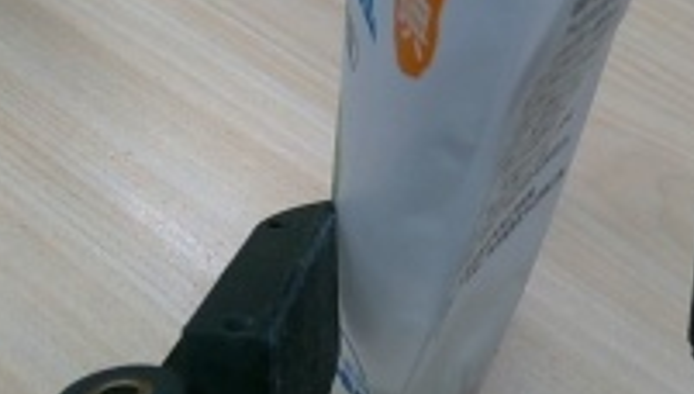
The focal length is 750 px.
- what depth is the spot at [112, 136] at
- 8.1 inches
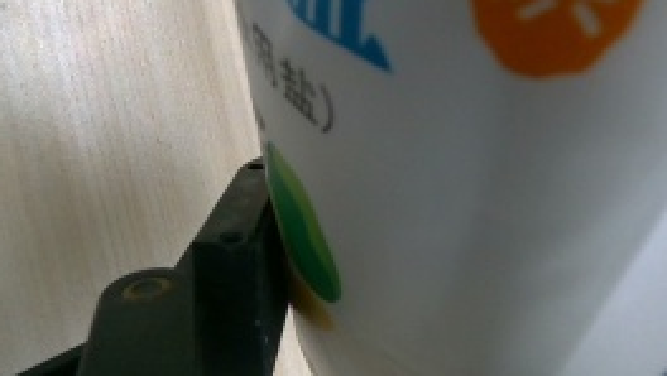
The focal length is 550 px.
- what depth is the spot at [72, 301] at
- 5.6 inches
